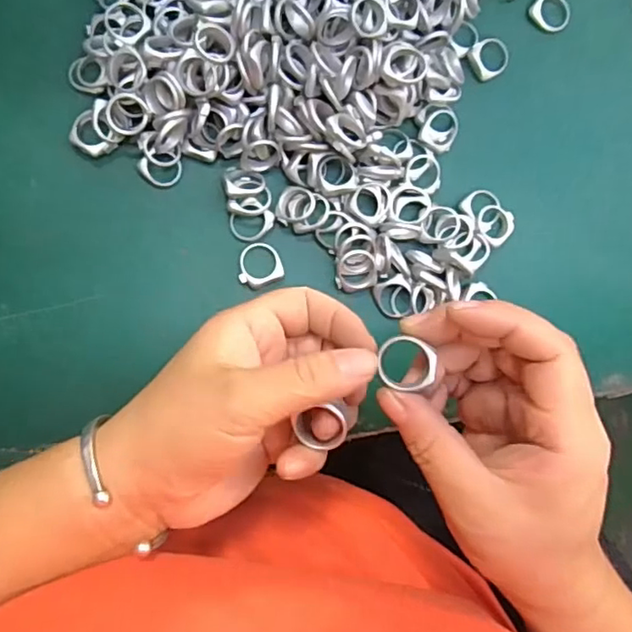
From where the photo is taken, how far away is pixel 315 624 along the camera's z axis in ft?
0.739

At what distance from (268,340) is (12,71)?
203 millimetres

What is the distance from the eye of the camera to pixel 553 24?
33.0cm

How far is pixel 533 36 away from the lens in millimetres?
331

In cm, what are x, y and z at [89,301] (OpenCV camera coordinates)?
(-12.0, -0.8, 29.7)

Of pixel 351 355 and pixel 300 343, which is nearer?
pixel 351 355

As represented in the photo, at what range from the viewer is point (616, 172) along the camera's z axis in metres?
0.332

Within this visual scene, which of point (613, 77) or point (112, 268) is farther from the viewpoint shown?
point (613, 77)

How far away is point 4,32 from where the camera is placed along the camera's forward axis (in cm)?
28.5

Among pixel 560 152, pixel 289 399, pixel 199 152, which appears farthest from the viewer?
pixel 560 152

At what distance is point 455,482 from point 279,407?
0.248 ft

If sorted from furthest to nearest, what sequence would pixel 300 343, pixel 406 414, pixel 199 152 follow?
pixel 199 152, pixel 300 343, pixel 406 414

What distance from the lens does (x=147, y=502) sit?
222 mm

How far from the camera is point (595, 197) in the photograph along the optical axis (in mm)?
330

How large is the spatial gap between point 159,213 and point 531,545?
0.748ft

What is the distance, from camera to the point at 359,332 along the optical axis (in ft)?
0.819

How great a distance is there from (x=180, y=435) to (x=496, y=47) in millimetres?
272

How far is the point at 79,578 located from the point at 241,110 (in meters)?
0.222

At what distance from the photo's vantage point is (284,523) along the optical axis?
30.8 centimetres

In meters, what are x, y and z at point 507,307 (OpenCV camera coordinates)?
(0.072, -0.004, 0.222)

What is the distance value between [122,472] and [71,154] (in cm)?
17.4

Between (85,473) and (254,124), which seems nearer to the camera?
(85,473)

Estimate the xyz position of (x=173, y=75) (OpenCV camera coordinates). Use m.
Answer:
(-0.071, -0.119, 0.271)
